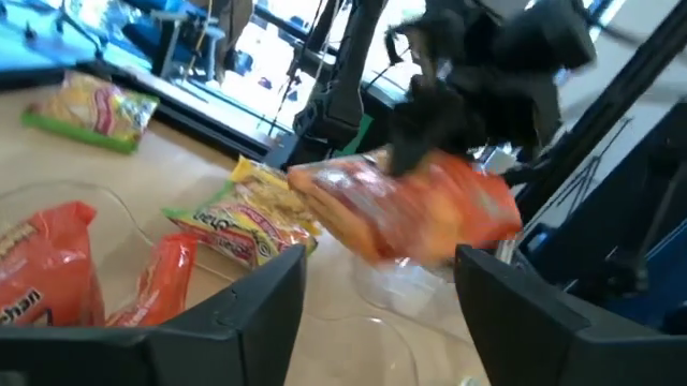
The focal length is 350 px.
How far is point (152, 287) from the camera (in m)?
0.18
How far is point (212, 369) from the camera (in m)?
0.05
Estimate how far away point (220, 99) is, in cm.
281.8
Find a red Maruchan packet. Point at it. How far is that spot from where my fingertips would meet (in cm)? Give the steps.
Where the fingertips would meet: at (378, 257), depth ≈ 11.0 cm
Red Maruchan packet: at (158, 305), depth ≈ 17.9 cm
Ahead = object depth − fingertip depth = 17.9 − 11.0 = 6.9 cm
Right of the fingertips ≈ -10.8 cm
Down from the fingertips ≈ 3.7 cm
Distance = √(ahead² + right² + down²) = √(6.9² + (-10.8)² + 3.7²) = 13.3 cm
